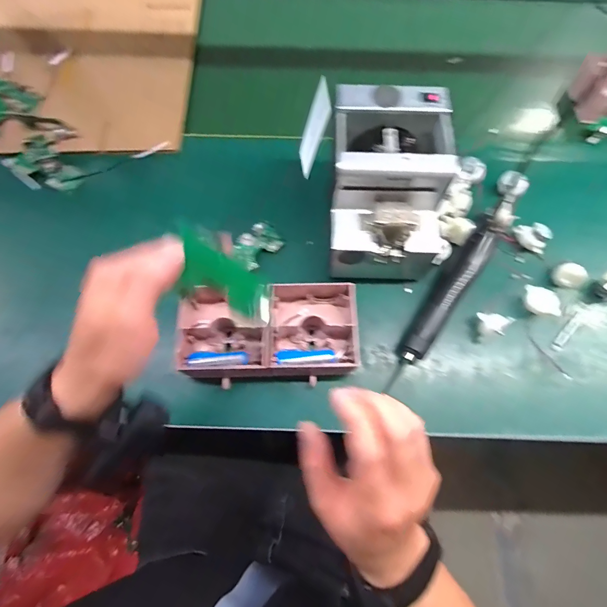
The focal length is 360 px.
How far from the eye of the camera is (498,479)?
100.3 centimetres

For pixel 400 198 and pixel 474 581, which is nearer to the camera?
pixel 400 198

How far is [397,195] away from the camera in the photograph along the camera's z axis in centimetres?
41.5

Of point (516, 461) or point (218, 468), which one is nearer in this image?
point (218, 468)

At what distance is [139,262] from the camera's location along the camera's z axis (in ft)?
0.779

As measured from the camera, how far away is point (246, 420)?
0.464 metres

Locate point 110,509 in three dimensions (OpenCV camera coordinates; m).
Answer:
(-0.504, 0.540, 0.936)

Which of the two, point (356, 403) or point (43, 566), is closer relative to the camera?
point (356, 403)

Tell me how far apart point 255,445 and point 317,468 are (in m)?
0.248

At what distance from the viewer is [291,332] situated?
1.446 ft

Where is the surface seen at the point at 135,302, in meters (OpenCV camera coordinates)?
(-0.109, -0.001, 0.232)

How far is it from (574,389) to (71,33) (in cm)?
96.0

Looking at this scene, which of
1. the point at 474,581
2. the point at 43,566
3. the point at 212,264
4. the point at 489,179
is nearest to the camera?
the point at 212,264

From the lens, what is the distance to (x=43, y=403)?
0.254 metres

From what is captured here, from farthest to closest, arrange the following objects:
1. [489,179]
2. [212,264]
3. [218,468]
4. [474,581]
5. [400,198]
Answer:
1. [474,581]
2. [489,179]
3. [218,468]
4. [400,198]
5. [212,264]

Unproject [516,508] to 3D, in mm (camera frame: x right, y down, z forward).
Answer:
(594, 572, 999)

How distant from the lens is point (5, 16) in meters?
0.664

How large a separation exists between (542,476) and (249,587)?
0.942 m

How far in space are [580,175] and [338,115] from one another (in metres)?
0.413

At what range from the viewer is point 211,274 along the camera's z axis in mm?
264

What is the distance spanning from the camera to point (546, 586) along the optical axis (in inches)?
36.96

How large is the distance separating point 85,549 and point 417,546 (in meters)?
0.965

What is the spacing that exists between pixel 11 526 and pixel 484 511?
1.098 meters
